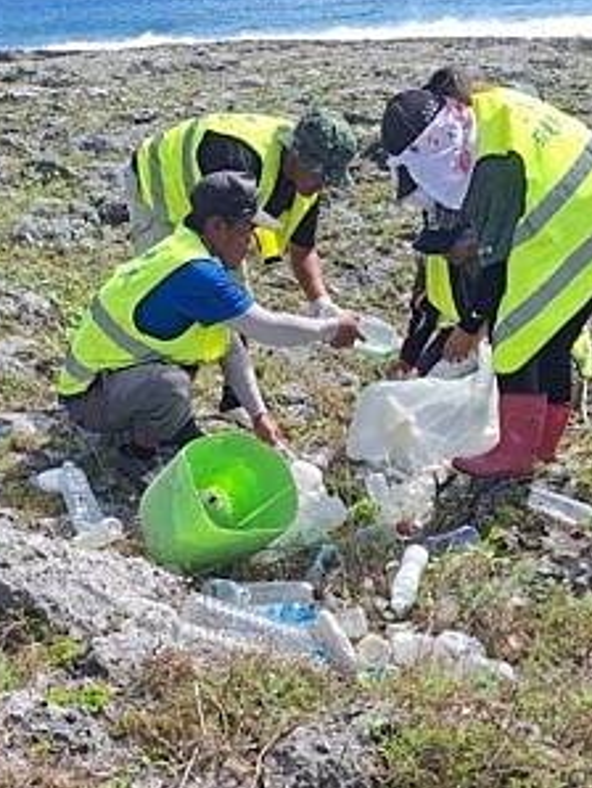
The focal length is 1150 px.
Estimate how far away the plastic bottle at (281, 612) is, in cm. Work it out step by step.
Endpoints: (252, 609), (319, 609)
Actual span ~ 22.1 cm
Apparent span = 319 - 252 = 67 px
Distance from the camera = focal length * actual span / apparent span = 1150 * 22.1 / 67 = 379.3 cm
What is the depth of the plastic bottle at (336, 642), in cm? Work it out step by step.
Endpoints: (318, 610), (351, 676)
Actual span ~ 21.8 cm
Apparent span = sqrt((351 - 318)**2 + (676 - 610)**2) = 74 px
Distance from the camera = focal length * actual span / apparent span = 1150 * 21.8 / 74 = 338.8 cm
